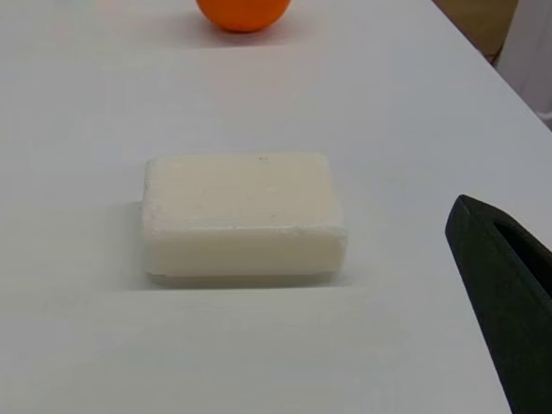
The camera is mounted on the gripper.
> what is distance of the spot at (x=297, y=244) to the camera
0.260 meters
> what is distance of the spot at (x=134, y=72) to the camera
0.416 meters
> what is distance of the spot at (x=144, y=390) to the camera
0.220 meters
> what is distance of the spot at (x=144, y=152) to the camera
0.343 meters
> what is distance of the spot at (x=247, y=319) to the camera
0.254 meters
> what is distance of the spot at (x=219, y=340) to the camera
0.244 meters
